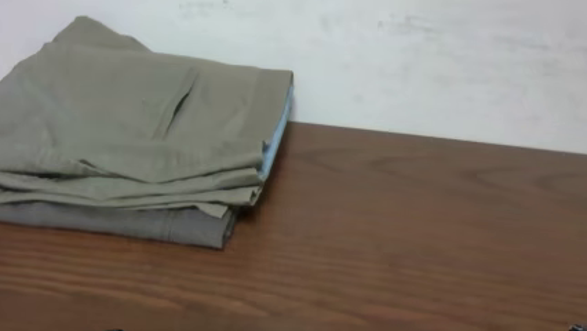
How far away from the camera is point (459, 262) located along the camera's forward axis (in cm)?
37.5

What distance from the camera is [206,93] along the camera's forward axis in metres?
0.529

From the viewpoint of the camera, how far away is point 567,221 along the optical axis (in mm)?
441

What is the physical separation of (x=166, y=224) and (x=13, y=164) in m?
0.136

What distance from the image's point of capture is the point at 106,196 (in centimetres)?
38.4

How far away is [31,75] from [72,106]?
5.8 cm

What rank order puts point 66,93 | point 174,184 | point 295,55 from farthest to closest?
1. point 295,55
2. point 66,93
3. point 174,184

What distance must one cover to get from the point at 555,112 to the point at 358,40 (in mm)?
277

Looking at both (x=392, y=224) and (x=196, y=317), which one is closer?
(x=196, y=317)

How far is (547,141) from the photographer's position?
576 mm

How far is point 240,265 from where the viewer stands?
0.360 m

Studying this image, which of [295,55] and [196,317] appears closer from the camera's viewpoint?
[196,317]

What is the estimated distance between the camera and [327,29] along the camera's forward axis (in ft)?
1.792

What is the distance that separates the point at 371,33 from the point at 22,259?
418 millimetres

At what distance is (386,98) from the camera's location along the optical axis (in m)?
0.578

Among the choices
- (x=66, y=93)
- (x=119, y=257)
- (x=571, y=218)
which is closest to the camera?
(x=119, y=257)

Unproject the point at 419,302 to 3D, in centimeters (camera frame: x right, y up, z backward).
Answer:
(9.7, -10.6, -33.2)

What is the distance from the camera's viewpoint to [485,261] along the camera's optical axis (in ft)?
1.238

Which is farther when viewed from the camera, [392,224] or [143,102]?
[143,102]

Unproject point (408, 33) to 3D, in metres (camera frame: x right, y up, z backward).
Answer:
(0.139, 0.158, -0.535)

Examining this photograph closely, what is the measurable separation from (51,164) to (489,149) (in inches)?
19.74

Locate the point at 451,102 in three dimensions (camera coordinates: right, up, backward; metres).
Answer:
(0.206, 0.082, -0.568)

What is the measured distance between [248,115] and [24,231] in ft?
0.754
